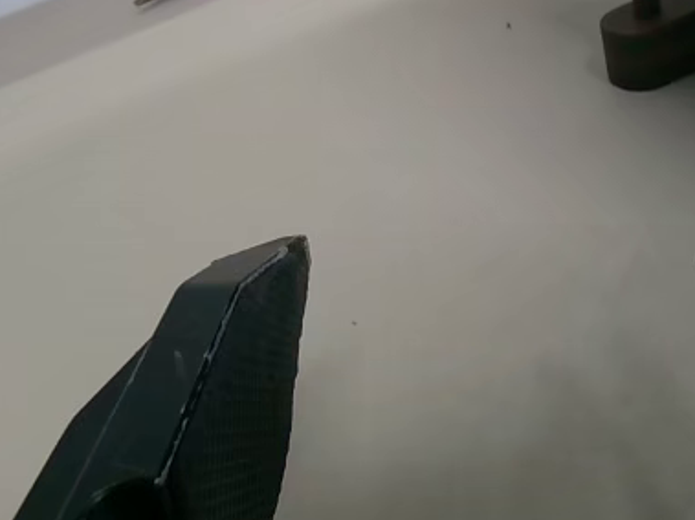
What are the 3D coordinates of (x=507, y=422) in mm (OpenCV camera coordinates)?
(28, 29, 129)

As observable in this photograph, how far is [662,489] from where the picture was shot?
110 millimetres

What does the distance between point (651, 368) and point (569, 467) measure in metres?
0.03

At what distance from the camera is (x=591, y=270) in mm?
150

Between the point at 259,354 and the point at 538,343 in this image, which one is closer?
the point at 259,354

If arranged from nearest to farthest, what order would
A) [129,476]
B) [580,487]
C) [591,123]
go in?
[129,476] → [580,487] → [591,123]

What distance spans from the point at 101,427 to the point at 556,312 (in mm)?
100

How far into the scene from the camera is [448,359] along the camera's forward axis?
145 mm

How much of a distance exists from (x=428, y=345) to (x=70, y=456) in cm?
9.2

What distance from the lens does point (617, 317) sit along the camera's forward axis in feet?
0.45

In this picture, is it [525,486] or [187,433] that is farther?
[525,486]

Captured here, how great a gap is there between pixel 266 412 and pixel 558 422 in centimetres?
6.2

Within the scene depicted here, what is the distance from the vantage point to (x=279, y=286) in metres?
0.09

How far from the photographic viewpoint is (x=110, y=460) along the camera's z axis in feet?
0.21

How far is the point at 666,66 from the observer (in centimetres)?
19.8

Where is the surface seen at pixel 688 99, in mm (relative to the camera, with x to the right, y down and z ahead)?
(95, -45, 191)

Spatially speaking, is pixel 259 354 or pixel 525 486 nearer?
pixel 259 354

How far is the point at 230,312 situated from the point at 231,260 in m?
0.02

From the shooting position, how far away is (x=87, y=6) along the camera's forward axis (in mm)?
519

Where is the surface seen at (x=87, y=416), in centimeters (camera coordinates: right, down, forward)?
(-2.3, 1.4, 6.9)

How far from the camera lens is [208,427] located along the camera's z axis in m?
0.07

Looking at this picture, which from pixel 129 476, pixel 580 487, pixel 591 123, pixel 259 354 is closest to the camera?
pixel 129 476
